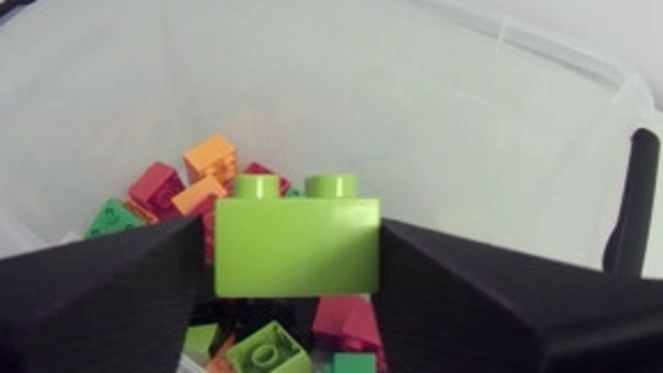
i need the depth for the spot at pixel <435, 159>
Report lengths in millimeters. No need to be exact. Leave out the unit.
262
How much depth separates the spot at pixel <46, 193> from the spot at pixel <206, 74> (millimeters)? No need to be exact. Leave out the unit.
40
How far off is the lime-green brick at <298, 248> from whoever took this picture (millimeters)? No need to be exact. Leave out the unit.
124
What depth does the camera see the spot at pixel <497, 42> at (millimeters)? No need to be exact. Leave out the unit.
204
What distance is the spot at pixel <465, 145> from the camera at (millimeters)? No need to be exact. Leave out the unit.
246
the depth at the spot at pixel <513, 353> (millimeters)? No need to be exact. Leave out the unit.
62
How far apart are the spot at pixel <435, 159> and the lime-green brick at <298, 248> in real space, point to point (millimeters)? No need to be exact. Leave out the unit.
153
